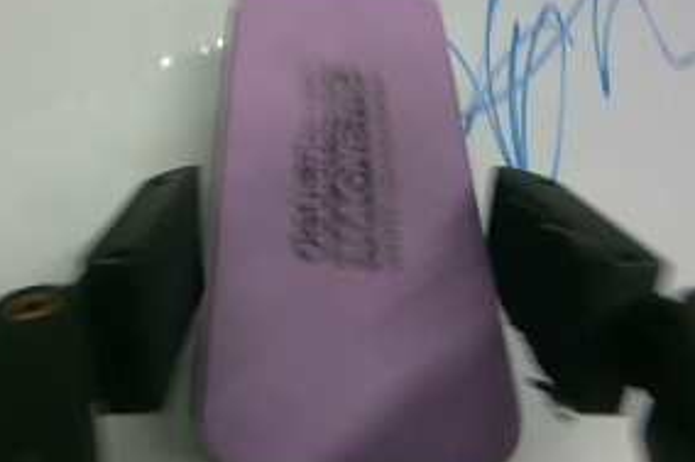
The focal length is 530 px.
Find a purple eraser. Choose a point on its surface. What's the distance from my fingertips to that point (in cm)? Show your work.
Where the fingertips would meet: pixel (341, 223), depth ≈ 11.4 cm
Purple eraser: pixel (346, 250), depth ≈ 9.0 cm
Ahead = object depth - fingertip depth = 9.0 - 11.4 = -2.4 cm
Right of the fingertips ≈ -0.1 cm
Down from the fingertips ≈ 0.3 cm
Distance = √(ahead² + right² + down²) = √((-2.4)² + (-0.1)² + 0.3²) = 2.4 cm
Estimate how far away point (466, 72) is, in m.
0.16
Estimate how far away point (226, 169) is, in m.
0.10
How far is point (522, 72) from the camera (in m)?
0.17
